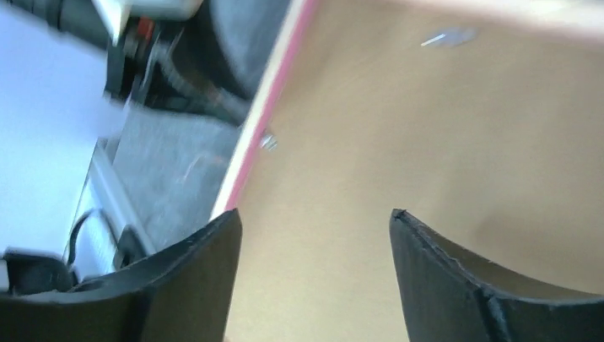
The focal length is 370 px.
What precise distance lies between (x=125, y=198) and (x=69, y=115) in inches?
7.27

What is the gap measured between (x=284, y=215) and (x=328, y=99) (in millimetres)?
97

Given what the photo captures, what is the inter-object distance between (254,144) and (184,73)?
8.8 cm

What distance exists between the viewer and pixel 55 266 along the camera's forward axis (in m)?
0.368

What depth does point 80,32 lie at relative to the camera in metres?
0.231

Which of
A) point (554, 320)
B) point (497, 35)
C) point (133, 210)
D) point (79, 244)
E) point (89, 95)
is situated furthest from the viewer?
point (79, 244)

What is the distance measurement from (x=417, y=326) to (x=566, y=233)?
0.102 metres

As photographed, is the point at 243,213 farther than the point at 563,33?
Yes

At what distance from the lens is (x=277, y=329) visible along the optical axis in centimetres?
28.3

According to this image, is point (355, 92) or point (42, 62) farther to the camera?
point (42, 62)

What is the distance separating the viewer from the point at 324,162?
26.7 centimetres

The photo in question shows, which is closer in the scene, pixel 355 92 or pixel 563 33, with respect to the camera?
pixel 563 33

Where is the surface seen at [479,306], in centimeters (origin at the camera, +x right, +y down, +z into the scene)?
(3.3, 2.5, 6.6)

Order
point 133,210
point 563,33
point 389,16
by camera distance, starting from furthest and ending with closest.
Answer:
point 133,210 > point 389,16 > point 563,33

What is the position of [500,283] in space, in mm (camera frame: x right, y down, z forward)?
(41, 23, 72)

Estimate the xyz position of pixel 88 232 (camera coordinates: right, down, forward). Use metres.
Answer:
(-0.352, 0.102, 0.614)

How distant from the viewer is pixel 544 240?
165 millimetres

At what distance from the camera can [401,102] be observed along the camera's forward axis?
0.227 meters

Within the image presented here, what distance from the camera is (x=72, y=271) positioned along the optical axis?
0.390 metres

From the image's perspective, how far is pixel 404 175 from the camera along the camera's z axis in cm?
22.0

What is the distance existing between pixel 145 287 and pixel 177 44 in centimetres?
18.6

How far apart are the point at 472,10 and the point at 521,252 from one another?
0.133 meters

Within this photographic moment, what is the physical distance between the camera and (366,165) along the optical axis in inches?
9.48
